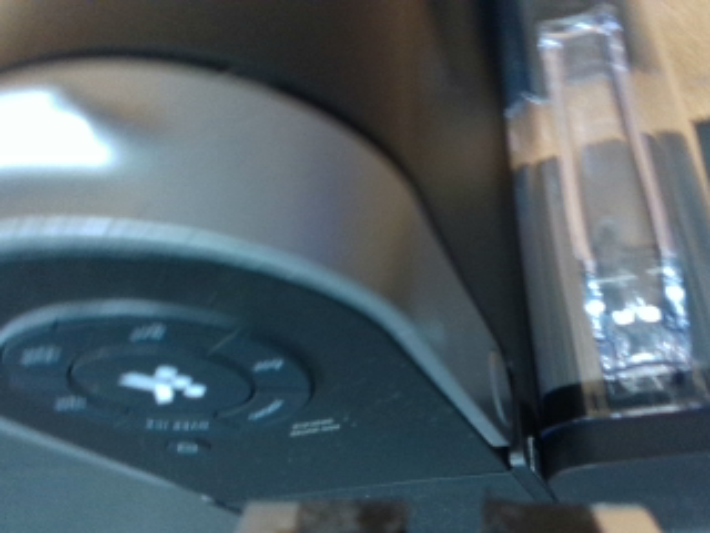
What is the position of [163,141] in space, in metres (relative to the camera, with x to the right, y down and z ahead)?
(-0.033, -0.020, 0.109)

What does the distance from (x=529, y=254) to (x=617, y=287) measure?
0.07 meters

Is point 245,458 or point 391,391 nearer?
point 391,391

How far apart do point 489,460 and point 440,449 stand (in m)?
0.02

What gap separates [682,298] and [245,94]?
0.481 ft

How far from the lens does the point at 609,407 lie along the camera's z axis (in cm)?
22.3

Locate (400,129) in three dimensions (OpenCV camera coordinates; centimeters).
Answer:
(0.7, -3.0, 14.9)

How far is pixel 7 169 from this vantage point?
0.343 ft

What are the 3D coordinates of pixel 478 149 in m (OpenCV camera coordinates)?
(0.039, -0.041, 0.240)

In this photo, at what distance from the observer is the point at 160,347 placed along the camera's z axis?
0.14 m

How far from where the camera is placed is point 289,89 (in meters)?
0.13

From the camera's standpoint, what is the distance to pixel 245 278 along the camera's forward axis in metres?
0.11

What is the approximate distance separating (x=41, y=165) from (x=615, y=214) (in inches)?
6.61

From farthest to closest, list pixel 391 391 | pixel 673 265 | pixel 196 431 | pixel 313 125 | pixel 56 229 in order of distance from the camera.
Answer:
pixel 673 265
pixel 196 431
pixel 391 391
pixel 313 125
pixel 56 229

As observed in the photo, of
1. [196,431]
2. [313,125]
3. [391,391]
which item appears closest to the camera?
[313,125]

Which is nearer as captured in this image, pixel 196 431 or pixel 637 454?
pixel 196 431

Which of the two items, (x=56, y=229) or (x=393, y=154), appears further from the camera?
(x=393, y=154)

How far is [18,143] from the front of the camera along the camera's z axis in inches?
4.16

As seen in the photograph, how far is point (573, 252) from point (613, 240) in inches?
0.48

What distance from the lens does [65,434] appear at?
0.18m

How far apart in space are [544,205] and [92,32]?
0.632 feet

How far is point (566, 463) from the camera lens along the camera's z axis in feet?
0.74

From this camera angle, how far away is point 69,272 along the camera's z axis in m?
0.11
